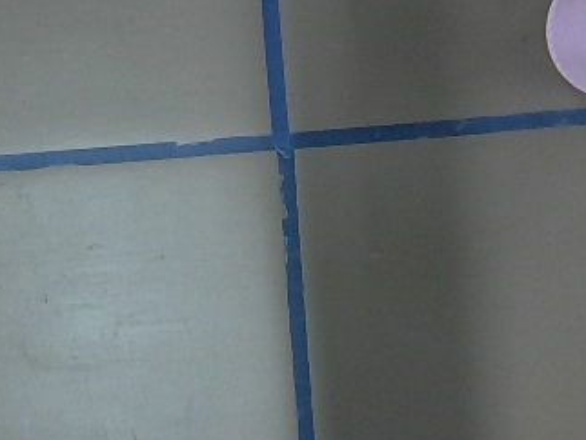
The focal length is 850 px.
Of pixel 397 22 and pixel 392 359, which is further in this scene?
pixel 392 359

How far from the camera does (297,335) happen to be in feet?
1.75

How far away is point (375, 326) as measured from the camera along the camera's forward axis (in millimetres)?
533

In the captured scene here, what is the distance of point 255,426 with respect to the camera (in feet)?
1.79

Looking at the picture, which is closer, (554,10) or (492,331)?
(554,10)

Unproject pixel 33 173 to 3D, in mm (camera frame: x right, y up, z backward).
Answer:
(-155, 28, -501)

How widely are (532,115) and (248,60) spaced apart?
0.558 feet

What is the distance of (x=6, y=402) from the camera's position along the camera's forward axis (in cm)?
53.2

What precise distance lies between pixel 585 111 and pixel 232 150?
8.21 inches

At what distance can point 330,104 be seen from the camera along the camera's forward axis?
50.1 cm

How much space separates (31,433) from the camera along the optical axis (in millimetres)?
538

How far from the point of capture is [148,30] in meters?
0.48

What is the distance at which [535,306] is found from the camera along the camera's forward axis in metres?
0.54

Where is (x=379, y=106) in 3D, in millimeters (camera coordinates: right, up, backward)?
(51, 67, -503)

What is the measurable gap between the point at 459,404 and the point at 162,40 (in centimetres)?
29.0

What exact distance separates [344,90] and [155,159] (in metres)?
0.12

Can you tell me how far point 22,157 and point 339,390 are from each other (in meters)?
0.24

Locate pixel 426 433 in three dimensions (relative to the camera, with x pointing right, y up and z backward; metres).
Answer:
(0.084, -0.134, -0.551)

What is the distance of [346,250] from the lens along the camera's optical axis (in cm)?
52.1

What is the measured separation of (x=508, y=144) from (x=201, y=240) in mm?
192

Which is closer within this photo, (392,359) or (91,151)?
(91,151)
